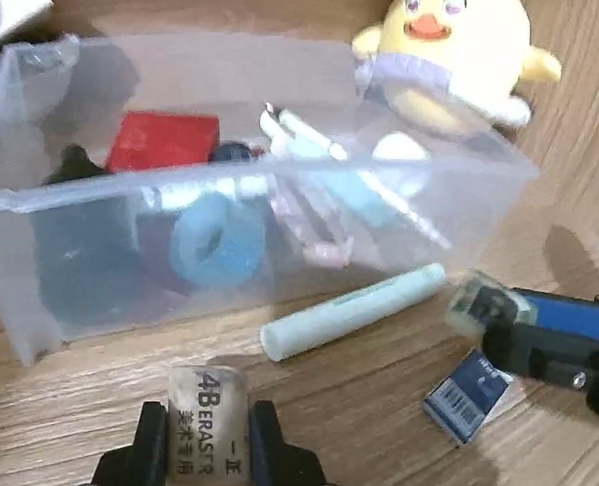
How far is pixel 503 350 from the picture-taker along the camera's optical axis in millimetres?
139

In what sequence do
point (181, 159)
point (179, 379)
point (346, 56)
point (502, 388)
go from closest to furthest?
point (179, 379) → point (502, 388) → point (181, 159) → point (346, 56)

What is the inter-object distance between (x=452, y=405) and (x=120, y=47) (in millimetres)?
252

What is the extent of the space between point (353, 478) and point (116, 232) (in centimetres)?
11.8

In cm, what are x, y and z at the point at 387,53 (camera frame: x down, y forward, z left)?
(-16.9, 35.3, -8.5)

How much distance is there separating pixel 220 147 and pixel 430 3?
26.2cm

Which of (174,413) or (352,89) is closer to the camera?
(174,413)

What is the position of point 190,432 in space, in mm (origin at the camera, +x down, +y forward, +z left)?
(53, 109, 30)

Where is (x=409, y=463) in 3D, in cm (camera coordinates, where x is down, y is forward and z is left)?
(8.3, 14.8, -4.7)

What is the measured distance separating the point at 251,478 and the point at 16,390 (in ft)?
0.31

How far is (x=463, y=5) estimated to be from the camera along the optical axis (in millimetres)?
317

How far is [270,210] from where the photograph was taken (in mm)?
145

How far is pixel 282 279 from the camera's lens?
7.12 inches

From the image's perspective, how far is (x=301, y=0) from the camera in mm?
376

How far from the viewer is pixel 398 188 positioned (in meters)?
0.17

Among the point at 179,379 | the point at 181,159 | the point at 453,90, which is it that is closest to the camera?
the point at 179,379

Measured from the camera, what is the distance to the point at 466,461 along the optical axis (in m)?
0.15

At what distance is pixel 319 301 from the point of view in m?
0.20

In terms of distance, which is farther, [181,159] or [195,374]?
[181,159]

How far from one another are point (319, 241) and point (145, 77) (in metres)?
0.16

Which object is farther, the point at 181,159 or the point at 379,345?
the point at 181,159

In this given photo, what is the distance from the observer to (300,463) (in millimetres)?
88

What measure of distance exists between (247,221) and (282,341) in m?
0.05
